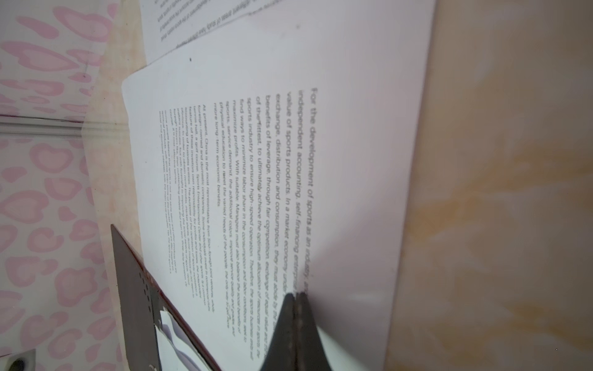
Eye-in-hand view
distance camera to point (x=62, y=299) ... 51.8 centimeters
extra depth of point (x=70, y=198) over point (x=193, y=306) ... 35.9 centimeters
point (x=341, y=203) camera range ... 8.0 centimeters
